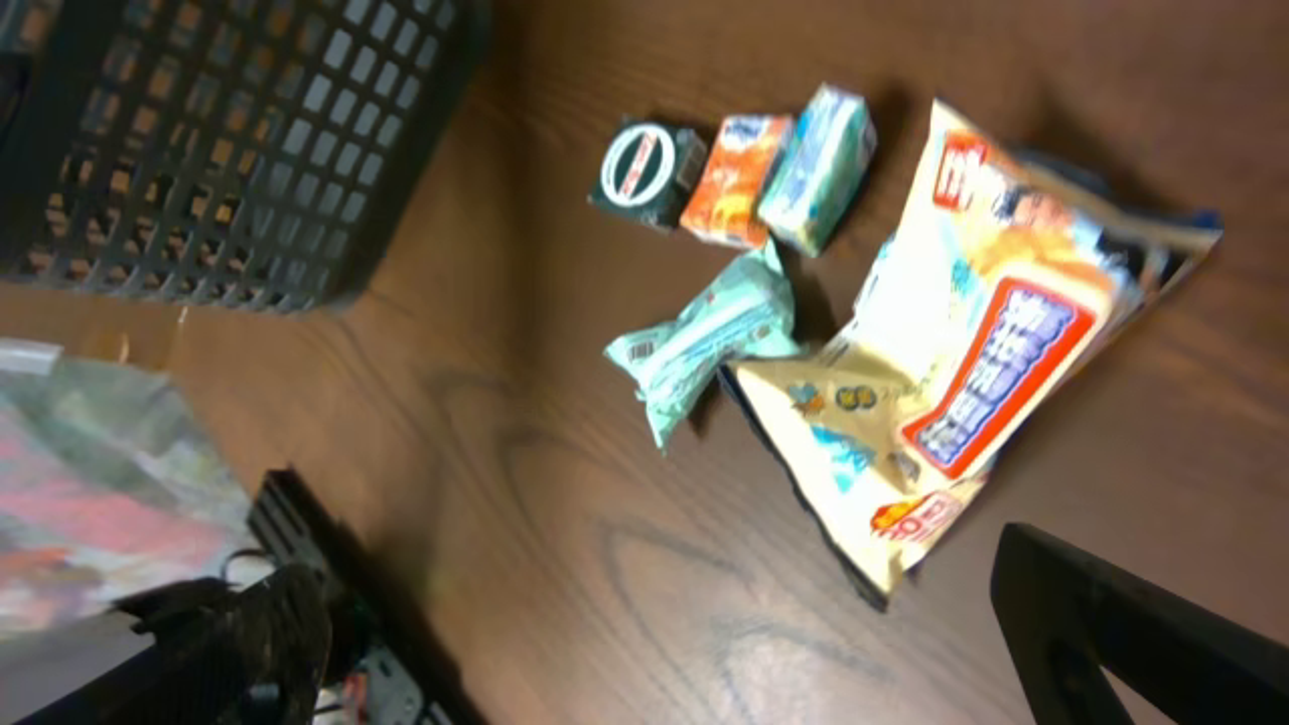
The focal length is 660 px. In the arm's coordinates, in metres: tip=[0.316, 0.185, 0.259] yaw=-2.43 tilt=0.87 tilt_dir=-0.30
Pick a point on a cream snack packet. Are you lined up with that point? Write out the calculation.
Cream snack packet: pixel (1018, 268)
Where the gripper would land if lowered vertically: (934, 562)
Gap right in the image: about 0.055 m
Gap up in the image: about 0.115 m
Image right, in the arm's axes = (cos(yaw), sin(yaw)) = (cos(-2.43), sin(-2.43)) = (-0.757, -0.653)
Image up, in the arm's axes = (-sin(yaw), cos(yaw)) = (0.653, -0.757)
Move = gap right * image right + gap up * image up = 0.055 * (-0.757, -0.653) + 0.115 * (0.653, -0.757) = (0.033, -0.123) m
New position = tip + move = (0.316, 0.185) + (0.033, -0.123) = (0.349, 0.062) m
Length of the move = sqrt(0.033^2 + (-0.123)^2) = 0.127 m
Lined up (within 0.02 m)? 0.127 >= 0.02, so no
